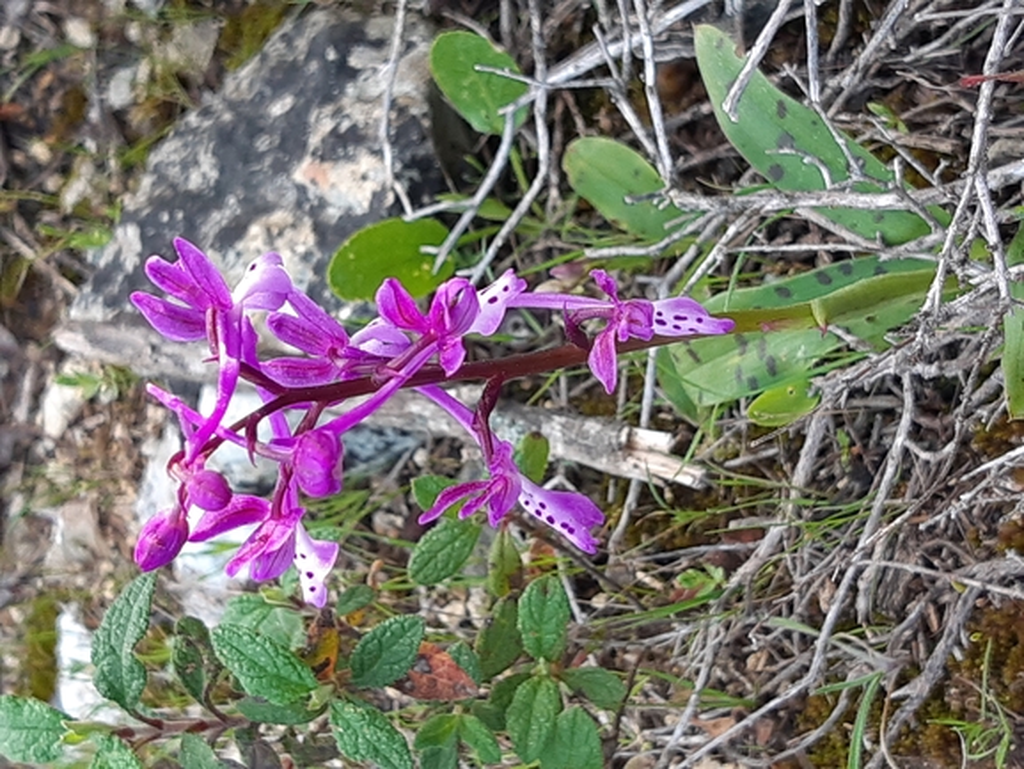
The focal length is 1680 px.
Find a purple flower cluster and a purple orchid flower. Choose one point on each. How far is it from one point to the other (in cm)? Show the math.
Purple flower cluster: at (355, 361), depth: about 25.1 cm
Purple orchid flower: at (625, 320), depth: about 26.0 cm
Gap in the image plane: about 4.1 cm
Depth gap = 26.0 - 25.1 = 0.9 cm
Distance = sqrt(gap in the image plane^2 + depth gap^2) = sqrt(4.1^2 + 0.9^2) = 4.2 cm
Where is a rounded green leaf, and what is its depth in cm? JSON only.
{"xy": [123, 643], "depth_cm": 29.9}
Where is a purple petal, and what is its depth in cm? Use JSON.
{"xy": [563, 514], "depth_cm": 27.5}
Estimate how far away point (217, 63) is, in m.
0.45
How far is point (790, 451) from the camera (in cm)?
34.5
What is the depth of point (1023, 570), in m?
0.30
